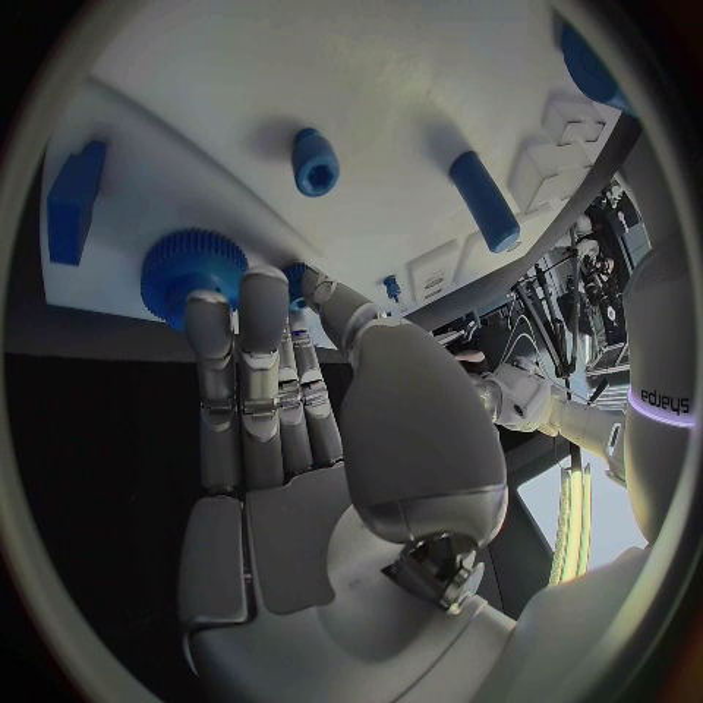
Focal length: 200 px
lens-to-pixel column 429, row 172 distance ... 0.07 m
pixel column 308, row 259 depth from viewpoint ... 0.12 m
distance camera to pixel column 289, row 214 ... 0.07 m
